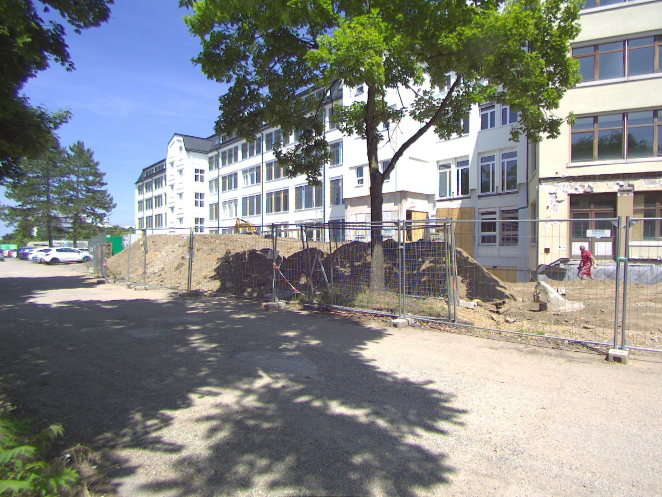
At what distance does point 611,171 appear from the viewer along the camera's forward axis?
22.3m

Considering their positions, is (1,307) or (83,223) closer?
(1,307)

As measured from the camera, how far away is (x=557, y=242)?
910 inches

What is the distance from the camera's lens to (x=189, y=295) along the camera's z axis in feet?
38.1

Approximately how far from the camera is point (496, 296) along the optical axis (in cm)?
1263

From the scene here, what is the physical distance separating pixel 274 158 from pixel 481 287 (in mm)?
7827

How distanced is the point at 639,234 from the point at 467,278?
53.1 feet

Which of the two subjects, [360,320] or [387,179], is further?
[387,179]

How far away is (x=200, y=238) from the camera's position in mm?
19257

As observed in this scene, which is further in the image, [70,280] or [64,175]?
[64,175]

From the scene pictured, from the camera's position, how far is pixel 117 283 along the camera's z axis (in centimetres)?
1450

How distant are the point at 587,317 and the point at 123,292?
1224 cm

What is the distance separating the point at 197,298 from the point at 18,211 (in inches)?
2381

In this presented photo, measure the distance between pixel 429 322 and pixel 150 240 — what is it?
16553 millimetres

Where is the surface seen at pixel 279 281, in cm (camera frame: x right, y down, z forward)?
(-161, 101, 1276)

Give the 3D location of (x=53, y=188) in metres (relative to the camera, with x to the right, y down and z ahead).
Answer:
(-38.23, -7.91, 55.74)

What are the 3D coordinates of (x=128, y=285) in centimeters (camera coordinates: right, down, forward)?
(-684, 121, 1365)

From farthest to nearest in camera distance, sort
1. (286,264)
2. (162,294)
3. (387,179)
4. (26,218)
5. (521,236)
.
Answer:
(26,218) → (387,179) → (521,236) → (286,264) → (162,294)

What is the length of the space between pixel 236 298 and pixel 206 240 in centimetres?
914

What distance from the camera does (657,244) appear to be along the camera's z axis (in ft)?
70.5

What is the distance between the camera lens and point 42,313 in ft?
27.5

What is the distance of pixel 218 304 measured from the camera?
9912mm

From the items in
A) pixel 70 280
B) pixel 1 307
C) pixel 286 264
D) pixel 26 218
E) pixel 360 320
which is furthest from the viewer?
pixel 26 218
